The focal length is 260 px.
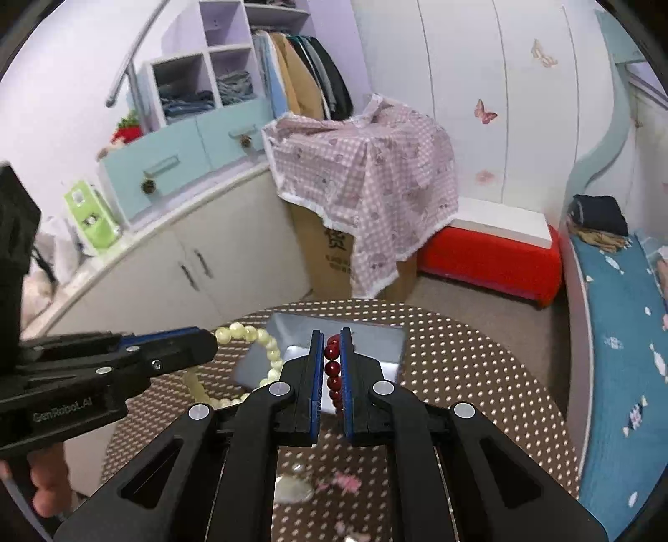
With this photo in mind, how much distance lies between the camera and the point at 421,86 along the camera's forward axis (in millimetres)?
1009

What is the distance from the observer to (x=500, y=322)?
1.05m

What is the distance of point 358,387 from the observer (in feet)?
0.27

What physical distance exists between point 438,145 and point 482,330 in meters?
0.89

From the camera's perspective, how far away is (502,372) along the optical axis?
223 mm

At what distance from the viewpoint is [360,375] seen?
0.09m

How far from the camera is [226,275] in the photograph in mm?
926

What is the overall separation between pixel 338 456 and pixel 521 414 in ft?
0.62

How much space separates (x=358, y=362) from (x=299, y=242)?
113.6cm

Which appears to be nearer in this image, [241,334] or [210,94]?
[241,334]

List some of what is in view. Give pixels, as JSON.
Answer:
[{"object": "dark red bead bracelet", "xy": [333, 375]}]

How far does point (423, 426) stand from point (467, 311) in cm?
129.0

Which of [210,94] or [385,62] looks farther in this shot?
[385,62]

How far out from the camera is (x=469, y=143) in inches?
42.18

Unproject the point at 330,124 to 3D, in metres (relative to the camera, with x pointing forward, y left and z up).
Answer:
(0.986, -0.006, 0.672)

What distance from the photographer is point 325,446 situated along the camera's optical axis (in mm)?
211

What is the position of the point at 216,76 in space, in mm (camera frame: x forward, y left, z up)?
(763, 477, 854)
